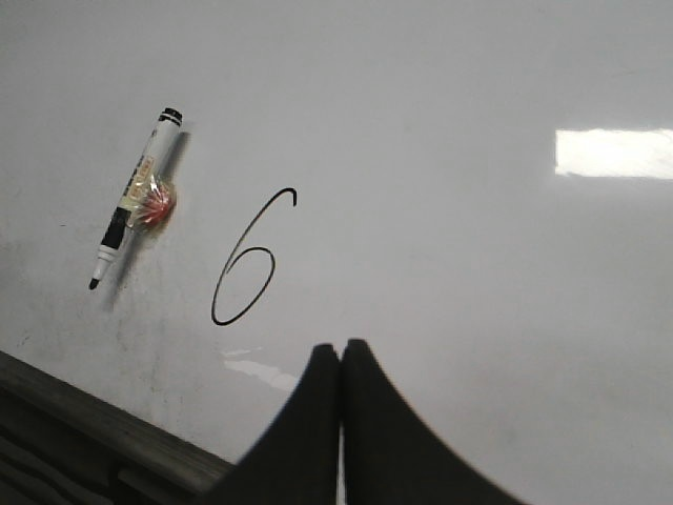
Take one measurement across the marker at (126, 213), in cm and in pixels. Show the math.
True size ≈ 14.0 cm
Opposite edges: (90, 289), (176, 110)
Size in the image = sqrt((176 - 90)^2 + (289 - 110)^2) = 199 px
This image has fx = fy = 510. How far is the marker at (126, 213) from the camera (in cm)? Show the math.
Depth = focal length * true size / size in the image = 510 * 14.0 / 199 = 35.9 cm
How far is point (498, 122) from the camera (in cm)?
27.6
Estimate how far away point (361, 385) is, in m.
0.093
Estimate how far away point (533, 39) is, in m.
0.284
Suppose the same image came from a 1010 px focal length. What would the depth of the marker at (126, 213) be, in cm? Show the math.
Depth = focal length * true size / size in the image = 1010 * 14.0 / 199 = 71.1 cm
